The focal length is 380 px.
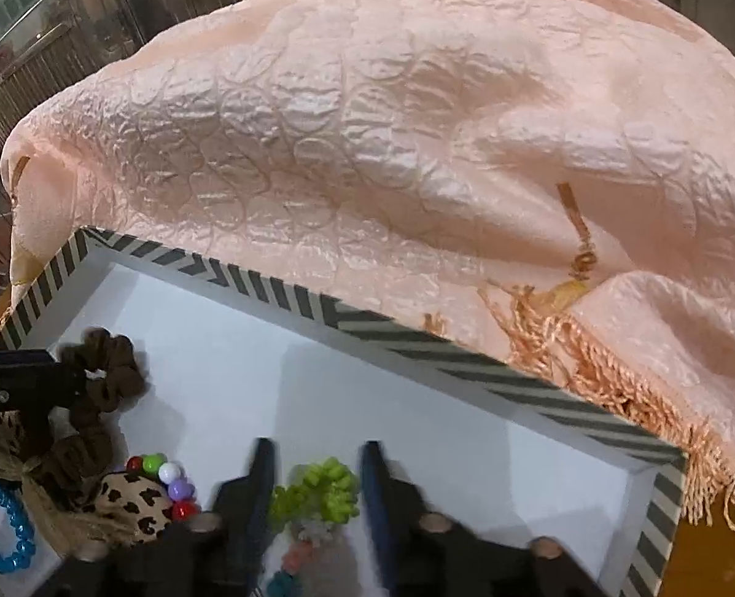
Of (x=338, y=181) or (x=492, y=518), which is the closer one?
(x=492, y=518)

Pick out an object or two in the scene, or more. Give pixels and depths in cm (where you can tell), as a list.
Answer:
- multicoloured beaded necklace (315, 497)
- leopard-print scrunchie (134, 503): 10.9 cm
- tray floor (269, 377): 15.5 cm

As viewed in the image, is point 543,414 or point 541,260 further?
point 541,260

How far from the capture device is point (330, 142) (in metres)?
0.141

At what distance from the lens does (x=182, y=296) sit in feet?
0.607

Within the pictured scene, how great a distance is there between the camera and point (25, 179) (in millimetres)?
168

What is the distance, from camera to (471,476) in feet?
0.413

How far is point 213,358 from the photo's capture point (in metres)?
0.163

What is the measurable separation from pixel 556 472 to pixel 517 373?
51 mm

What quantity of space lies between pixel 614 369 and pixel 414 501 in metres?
0.118

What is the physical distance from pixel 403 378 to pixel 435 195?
0.249ft

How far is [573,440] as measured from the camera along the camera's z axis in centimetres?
12.3

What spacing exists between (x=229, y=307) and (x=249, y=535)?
12.9 cm

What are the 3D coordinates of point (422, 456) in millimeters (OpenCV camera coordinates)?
(22, 58, 132)

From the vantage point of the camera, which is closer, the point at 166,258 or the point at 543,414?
the point at 543,414

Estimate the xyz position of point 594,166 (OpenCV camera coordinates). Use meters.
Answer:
(0.095, -0.058, 0.129)

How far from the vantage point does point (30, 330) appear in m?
0.161

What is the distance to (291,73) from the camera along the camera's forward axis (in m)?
0.131
